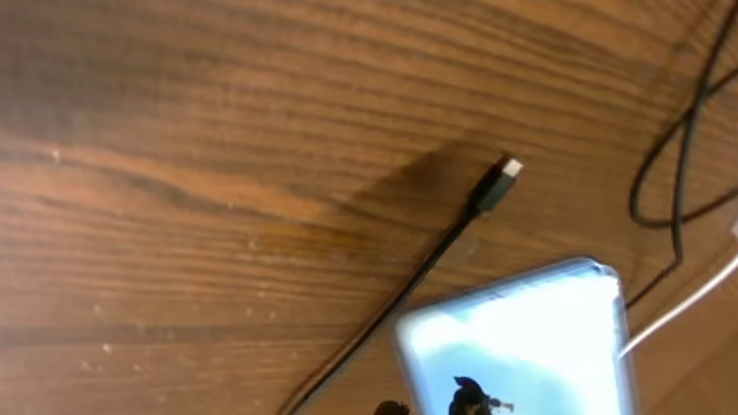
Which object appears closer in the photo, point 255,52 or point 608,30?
point 255,52

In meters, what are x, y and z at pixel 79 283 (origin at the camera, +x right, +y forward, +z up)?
(-0.094, 0.188, -0.025)

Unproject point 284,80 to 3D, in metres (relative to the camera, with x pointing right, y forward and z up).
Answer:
(-0.025, 0.174, 0.039)

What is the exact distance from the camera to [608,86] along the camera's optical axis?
0.825 ft

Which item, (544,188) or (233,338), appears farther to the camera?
(544,188)

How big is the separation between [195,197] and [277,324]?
0.289 ft

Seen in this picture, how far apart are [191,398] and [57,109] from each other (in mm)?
157

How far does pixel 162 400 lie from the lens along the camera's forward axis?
9.83 inches

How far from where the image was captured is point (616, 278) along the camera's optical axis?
0.419m

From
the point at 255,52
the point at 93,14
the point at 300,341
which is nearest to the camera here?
the point at 93,14

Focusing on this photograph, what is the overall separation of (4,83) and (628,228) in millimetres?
348

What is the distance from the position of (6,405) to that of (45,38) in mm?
143

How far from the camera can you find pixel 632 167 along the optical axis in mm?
311

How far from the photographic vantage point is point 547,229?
0.313m

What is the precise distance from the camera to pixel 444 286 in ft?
0.987

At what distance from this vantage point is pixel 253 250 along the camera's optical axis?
0.216 meters

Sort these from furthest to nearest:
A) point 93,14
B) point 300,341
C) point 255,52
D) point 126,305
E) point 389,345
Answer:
point 389,345 → point 300,341 → point 126,305 → point 255,52 → point 93,14

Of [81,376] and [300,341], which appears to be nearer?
[81,376]

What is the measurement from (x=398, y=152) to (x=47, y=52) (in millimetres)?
118

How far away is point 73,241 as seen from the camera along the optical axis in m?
0.177

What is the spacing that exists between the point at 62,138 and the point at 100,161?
12 millimetres

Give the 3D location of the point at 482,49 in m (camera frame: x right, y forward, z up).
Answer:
(0.041, 0.202, 0.057)

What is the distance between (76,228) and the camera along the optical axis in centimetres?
17.5
